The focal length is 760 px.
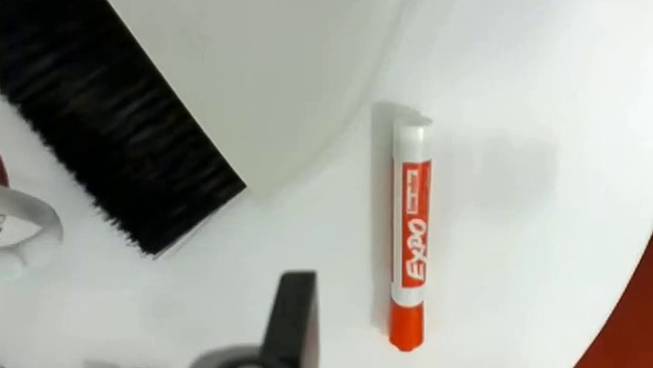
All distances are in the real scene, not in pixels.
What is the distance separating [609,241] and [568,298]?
0.037 metres

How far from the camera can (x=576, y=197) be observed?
36.9 centimetres

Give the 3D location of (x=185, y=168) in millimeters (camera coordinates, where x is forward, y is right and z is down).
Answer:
(329, -59, -6)

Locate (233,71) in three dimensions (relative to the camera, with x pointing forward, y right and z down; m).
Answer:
(0.308, -0.036, -0.044)

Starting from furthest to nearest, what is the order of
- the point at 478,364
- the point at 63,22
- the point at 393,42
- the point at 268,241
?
the point at 478,364 > the point at 268,241 > the point at 393,42 > the point at 63,22

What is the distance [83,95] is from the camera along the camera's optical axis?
1.031ft

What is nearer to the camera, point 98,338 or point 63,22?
point 63,22

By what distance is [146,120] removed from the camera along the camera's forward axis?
32.0 cm

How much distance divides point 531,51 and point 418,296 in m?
0.127

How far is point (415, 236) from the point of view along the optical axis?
0.354m

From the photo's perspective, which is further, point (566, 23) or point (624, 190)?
point (624, 190)

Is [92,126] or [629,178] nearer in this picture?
[92,126]

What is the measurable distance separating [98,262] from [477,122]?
0.188 metres

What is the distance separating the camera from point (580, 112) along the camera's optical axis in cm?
35.2

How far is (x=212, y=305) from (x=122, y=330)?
4.6 centimetres

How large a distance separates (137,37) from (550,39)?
17.6 cm

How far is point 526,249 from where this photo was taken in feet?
1.240

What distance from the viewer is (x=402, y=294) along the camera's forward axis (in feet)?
1.203

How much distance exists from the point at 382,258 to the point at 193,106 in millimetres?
122

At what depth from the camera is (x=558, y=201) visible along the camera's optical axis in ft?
1.211

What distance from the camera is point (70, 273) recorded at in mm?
366

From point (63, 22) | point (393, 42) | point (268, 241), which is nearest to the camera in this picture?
point (63, 22)

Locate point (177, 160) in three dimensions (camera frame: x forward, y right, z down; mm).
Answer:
(327, -62, -10)
